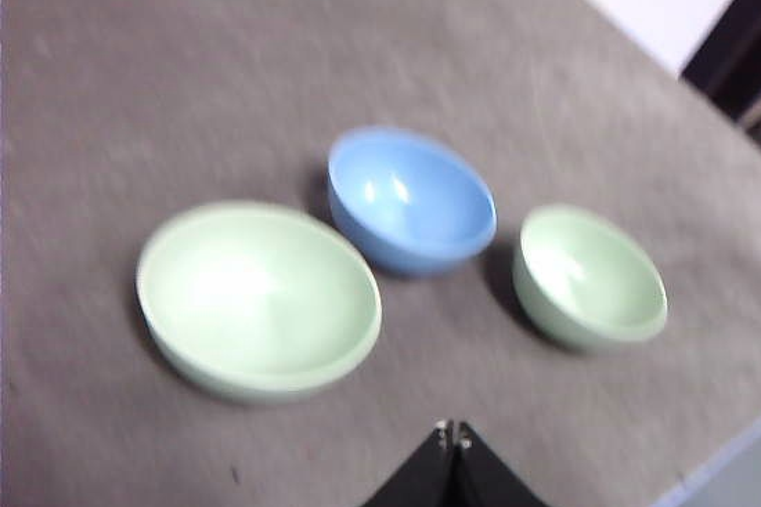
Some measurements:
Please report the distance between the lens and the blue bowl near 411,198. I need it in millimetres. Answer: 544 mm.
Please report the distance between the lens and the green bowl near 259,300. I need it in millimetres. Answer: 419 mm.
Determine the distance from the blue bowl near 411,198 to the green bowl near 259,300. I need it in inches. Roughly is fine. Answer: 7 in.
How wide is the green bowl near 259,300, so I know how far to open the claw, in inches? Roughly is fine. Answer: 5 in.
